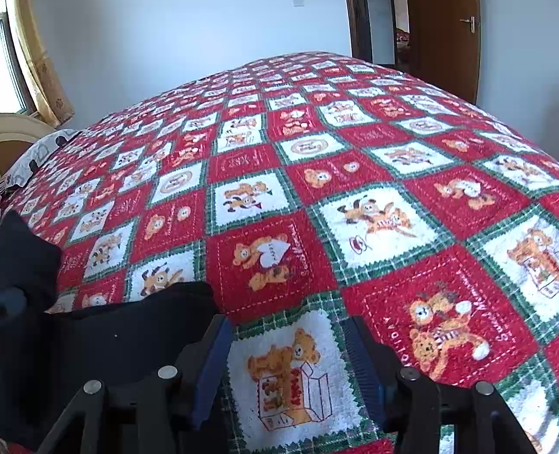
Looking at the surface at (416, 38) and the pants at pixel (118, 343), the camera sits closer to the pants at pixel (118, 343).
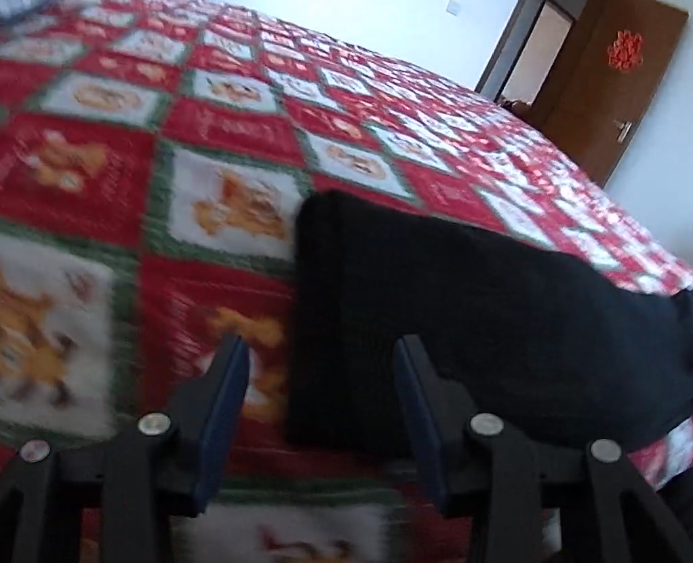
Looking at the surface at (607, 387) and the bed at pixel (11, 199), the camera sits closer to the bed at pixel (11, 199).
